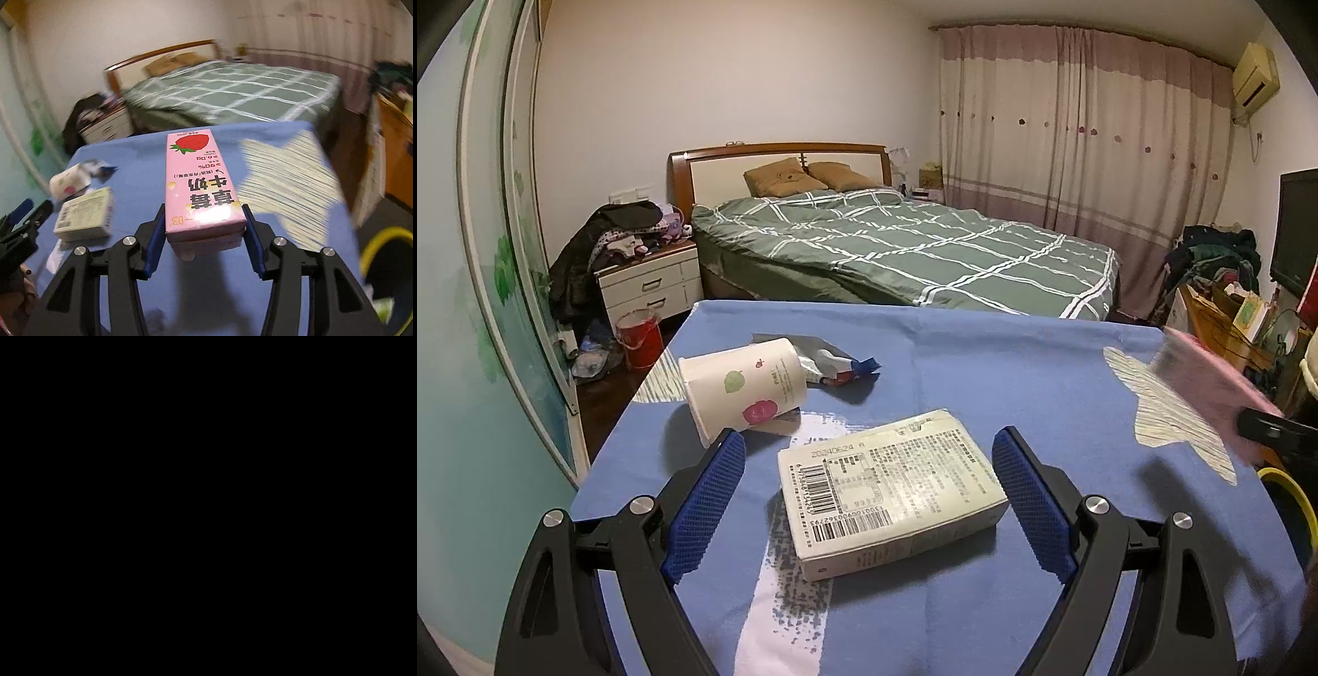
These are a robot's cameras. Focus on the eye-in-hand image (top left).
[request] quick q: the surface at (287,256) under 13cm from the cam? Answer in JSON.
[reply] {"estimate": true}
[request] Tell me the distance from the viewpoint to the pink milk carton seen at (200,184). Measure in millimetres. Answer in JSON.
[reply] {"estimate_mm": 116}
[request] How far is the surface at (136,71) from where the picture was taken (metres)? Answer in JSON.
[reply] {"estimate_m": 1.903}
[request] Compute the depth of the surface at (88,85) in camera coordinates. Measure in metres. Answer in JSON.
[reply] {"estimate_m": 1.625}
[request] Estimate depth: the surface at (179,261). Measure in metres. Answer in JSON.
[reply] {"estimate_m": 0.177}
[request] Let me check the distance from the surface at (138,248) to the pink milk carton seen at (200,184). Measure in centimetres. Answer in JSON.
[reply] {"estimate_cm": 6.0}
